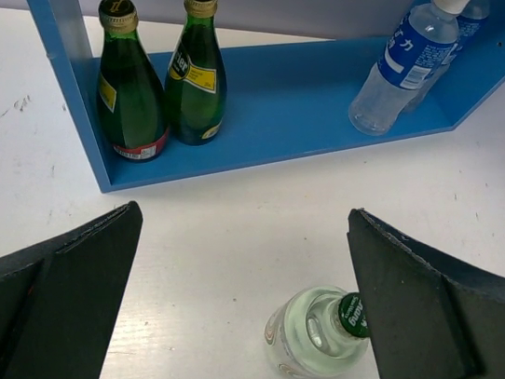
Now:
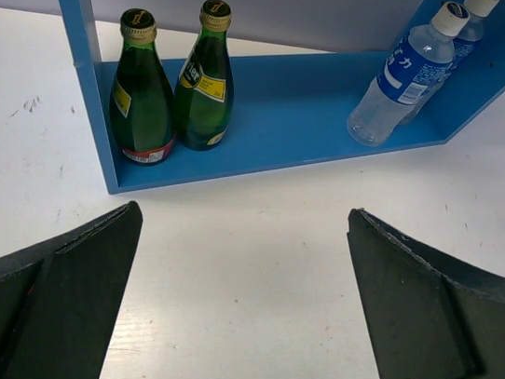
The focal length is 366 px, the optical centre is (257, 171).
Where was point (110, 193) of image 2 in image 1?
[102, 191]
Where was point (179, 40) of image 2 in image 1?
[168, 33]
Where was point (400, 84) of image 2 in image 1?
[401, 68]
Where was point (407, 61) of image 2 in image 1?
[408, 43]
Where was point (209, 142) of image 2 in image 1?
[203, 136]
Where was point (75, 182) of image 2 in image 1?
[66, 181]
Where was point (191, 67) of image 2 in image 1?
[179, 57]
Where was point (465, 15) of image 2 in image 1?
out of view
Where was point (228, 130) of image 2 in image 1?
[224, 123]
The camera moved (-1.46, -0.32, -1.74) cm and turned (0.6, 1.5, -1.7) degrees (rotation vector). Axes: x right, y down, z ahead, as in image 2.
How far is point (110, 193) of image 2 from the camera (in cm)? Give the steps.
Match in image 1: (102, 191)
Lens distortion: small
With the camera's turn undone = (102, 191) rotated by (-0.6, -1.5, 1.7) degrees = (90, 190)
Shift in x = 90 - 110 = -20 px
Pixels from centre = 90 - 257 = -167 px
Depth = (focal length * move right - pixels from centre * move ahead) / shift = (366 * (-1.46) - (-167) * (-1.74)) / (-20) = (-534.36 - 290.58) / (-20) = -824.94 / (-20) = 41.2 cm
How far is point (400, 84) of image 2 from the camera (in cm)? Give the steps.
Match in image 1: (401, 68)
Lens distortion: small
With the camera's turn undone = (401, 68) rotated by (-0.6, -1.5, 1.7) degrees = (393, 77)
Shift in x = 393 - 400 = -7 px, too small to triangulate
Estimated depth: about 42.9 cm
